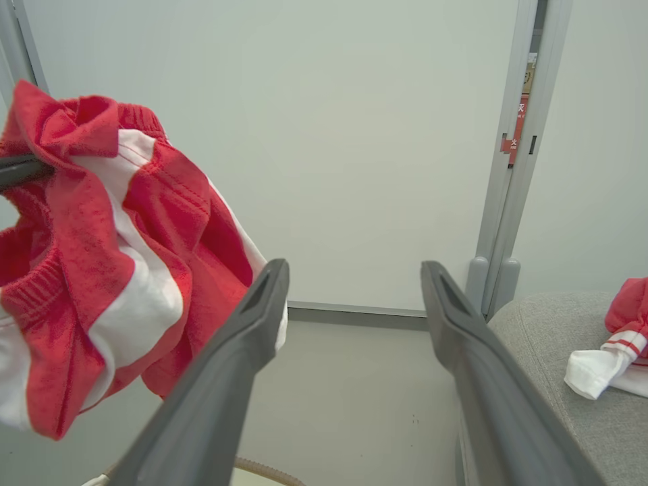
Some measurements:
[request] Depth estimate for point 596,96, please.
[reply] Approximately 55.3 cm
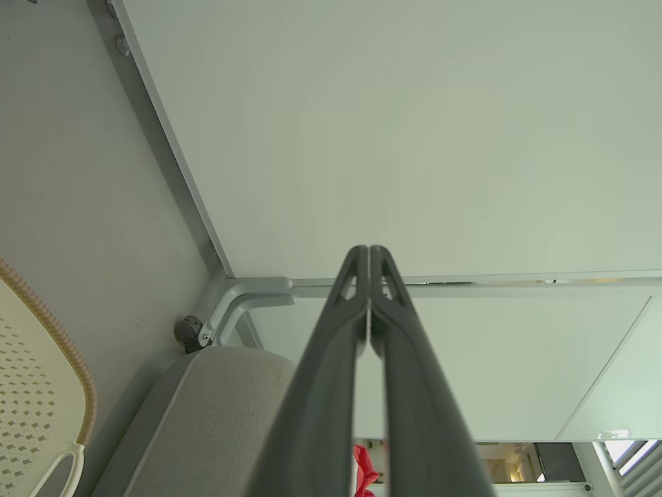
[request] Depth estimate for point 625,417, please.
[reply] Approximately 121.7 cm
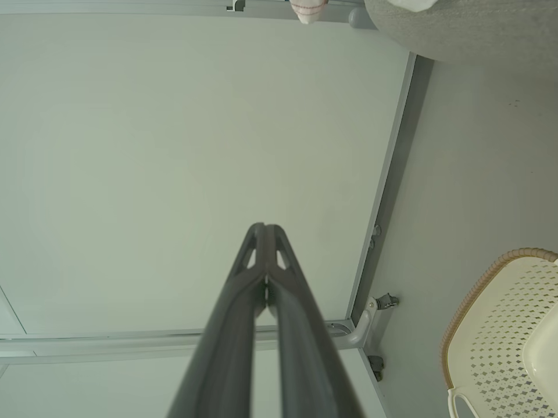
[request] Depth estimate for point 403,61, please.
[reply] Approximately 69.0 cm
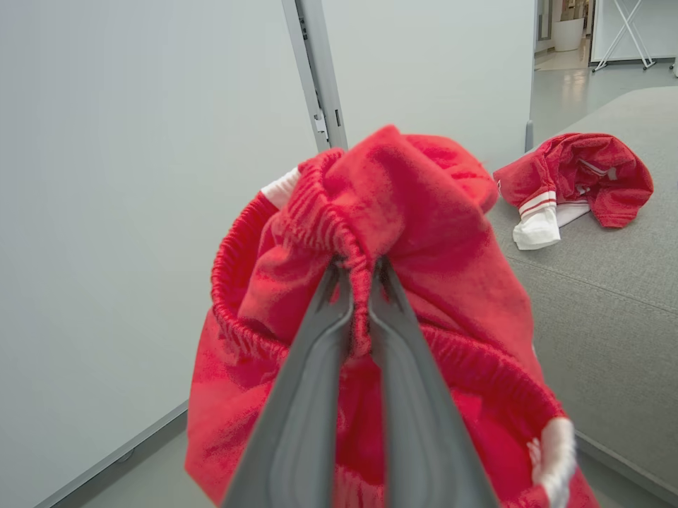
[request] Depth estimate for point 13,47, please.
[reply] Approximately 39.6 cm
